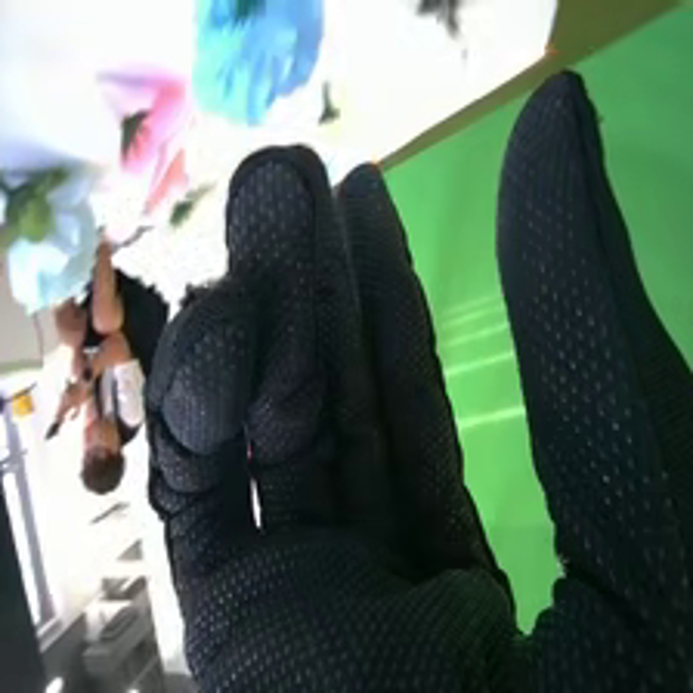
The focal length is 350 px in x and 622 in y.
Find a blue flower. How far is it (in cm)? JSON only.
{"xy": [258, 60], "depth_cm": 11.0}
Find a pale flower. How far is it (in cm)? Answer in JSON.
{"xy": [54, 255], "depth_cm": 16.6}
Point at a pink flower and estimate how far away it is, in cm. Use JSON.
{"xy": [143, 131], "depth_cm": 14.4}
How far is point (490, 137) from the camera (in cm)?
110.1
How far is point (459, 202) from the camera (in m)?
1.156
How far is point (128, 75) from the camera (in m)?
0.144
